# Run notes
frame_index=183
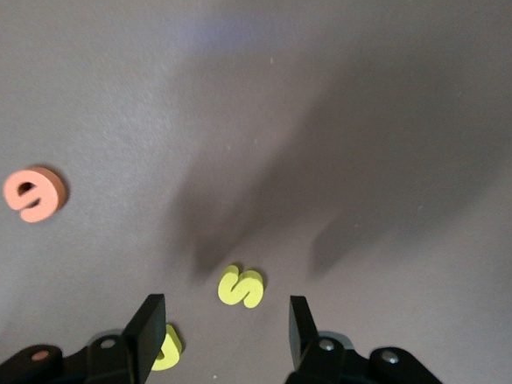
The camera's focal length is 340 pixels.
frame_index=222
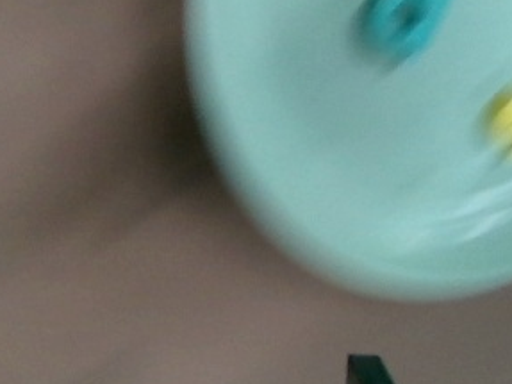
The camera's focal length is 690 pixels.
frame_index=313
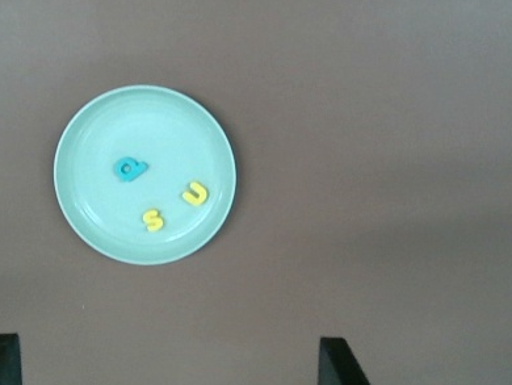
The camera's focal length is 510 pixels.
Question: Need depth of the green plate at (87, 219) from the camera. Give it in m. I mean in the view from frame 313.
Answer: 0.566 m.

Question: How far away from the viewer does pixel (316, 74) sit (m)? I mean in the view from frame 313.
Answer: 0.559 m.

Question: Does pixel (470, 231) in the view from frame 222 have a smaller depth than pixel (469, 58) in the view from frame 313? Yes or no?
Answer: Yes.

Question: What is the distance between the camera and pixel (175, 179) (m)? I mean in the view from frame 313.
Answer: 0.568 m.

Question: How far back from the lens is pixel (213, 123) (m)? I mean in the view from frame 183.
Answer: 0.165 m.

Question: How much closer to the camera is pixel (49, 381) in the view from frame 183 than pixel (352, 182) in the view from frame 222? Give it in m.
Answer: 0.147 m.

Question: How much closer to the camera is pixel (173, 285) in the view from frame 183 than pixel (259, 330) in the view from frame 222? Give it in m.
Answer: 0.078 m.

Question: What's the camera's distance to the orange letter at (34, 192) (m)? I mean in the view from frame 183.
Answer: 0.163 m.

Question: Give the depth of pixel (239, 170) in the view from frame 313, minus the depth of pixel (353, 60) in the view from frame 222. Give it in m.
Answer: 0.346 m.

